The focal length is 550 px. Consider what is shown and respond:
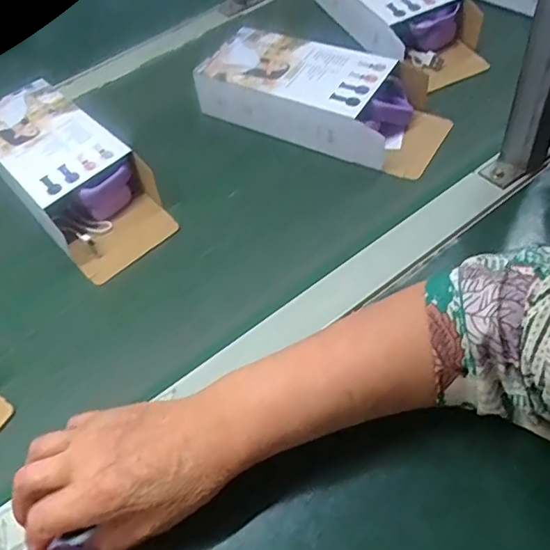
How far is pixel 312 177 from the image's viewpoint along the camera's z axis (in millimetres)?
519

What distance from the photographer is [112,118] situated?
1.965 feet

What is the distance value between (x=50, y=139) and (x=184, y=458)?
0.34 m

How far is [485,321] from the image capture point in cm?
31.5

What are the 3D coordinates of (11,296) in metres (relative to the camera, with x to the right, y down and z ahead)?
(-0.227, 0.019, 0.472)

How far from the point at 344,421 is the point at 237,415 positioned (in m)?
0.07

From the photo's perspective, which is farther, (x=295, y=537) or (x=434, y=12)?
(x=434, y=12)

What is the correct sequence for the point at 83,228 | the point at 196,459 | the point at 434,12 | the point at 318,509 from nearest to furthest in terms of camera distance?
the point at 196,459
the point at 318,509
the point at 83,228
the point at 434,12

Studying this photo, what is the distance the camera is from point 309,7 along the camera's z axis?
0.67m

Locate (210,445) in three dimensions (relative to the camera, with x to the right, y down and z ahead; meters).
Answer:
(-0.038, 0.101, 0.325)

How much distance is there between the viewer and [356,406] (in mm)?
331

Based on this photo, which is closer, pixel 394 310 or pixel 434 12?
pixel 394 310

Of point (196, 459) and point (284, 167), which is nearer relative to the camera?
point (196, 459)

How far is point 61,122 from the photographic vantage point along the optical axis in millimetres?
531

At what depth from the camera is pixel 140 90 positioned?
614 mm

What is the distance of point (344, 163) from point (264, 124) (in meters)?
0.10

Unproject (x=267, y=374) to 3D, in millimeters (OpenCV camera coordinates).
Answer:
(-4, 61, 338)

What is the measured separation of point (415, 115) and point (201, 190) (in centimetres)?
22.1

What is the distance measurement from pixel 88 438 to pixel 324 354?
149mm

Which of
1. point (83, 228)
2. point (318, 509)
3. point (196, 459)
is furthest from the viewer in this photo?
point (83, 228)

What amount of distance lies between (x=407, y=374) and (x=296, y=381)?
6.6 cm

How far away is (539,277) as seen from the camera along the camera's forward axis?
1.027 feet

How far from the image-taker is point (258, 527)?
13.92 inches
